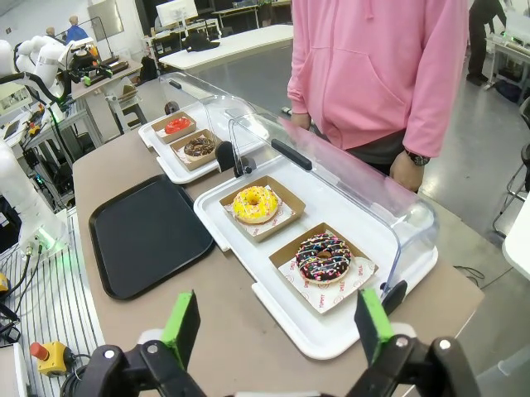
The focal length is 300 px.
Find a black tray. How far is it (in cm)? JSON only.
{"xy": [147, 233], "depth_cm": 69.0}
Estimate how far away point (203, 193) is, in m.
0.709
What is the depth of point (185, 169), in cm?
84.2
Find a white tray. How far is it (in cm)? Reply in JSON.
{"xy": [323, 337], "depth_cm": 41.1}
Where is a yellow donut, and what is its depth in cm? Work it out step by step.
Location: (254, 206)
Edge pixels: (233, 205), (277, 205)
Size in the image = 277 − 233 = 44 px
Actual size ≈ 9.3 cm
Depth = focal length × actual size ÷ size in the image = 300 × 9.3 ÷ 44 = 63.4 cm
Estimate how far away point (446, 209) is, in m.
1.536
